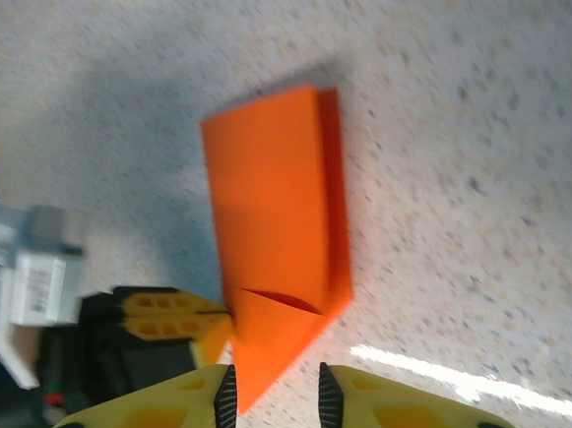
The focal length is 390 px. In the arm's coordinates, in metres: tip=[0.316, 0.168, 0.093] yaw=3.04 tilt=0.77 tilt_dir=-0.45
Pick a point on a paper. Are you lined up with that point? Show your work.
Paper: pixel (271, 216)
Spot straight below the gripper: (422, 289)
Offset right in the image ~ -0.075 m
Offset up in the image ~ 0.023 m
Image right, in the arm's axes = (cos(yaw), sin(yaw)) = (cos(3.04), sin(3.04)) = (-0.995, 0.101)
Image up, in the arm's axes = (-sin(yaw), cos(yaw)) = (-0.101, -0.995)
Move = offset right * image right + offset up * image up = -0.075 * (-0.995, 0.101) + 0.023 * (-0.101, -0.995) = (0.072, -0.030) m
Target = tip + move = (0.316, 0.168) + (0.072, -0.030) = (0.388, 0.138) m
Length of the move = sqrt(0.072**2 + (-0.030)**2) = 0.078 m
Lined up (within 0.02 m)? 0.078 >= 0.02, so no
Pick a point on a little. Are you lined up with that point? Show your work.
Little: pixel (273, 379)
Spot straight below the gripper: (422, 289)
Offset right in the image ~ -0.081 m
Offset up in the image ~ -0.074 m
Image right, in the arm's axes = (cos(yaw), sin(yaw)) = (cos(3.04), sin(3.04)) = (-0.995, 0.101)
Image up, in the arm's axes = (-sin(yaw), cos(yaw)) = (-0.101, -0.995)
Move = offset right * image right + offset up * image up = -0.081 * (-0.995, 0.101) + (-0.074) * (-0.101, -0.995) = (0.088, 0.065) m
Target = tip + move = (0.316, 0.168) + (0.088, 0.065) = (0.404, 0.233) m
Length of the move = sqrt(0.088**2 + 0.065**2) = 0.109 m
Lined up (within 0.02 m)? 0.109 >= 0.02, so no
